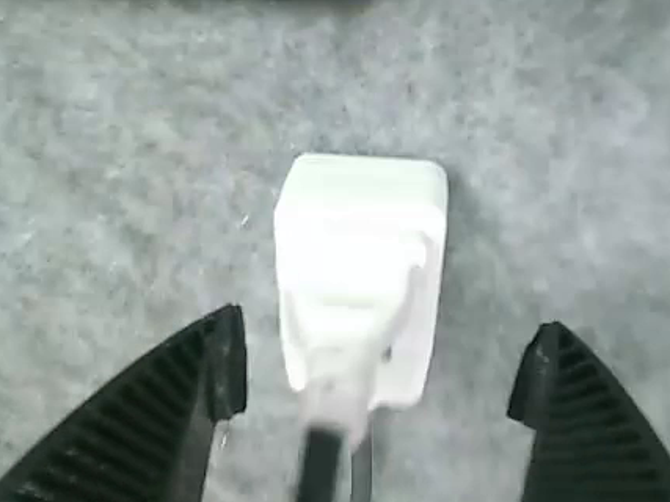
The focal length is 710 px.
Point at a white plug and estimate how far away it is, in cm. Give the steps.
Position in the image: (358, 221)
Opposite edges: (279, 294), (437, 304)
Span in the image = √((437 − 279)² + (304 − 294)²) = 158 px
True span ≈ 3.0 cm
Distance = focal length × true span / span in the image = 710 × 3.0 / 158 = 13.5 cm
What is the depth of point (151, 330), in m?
0.17
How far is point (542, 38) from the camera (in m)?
0.12
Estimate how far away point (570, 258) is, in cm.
14.1
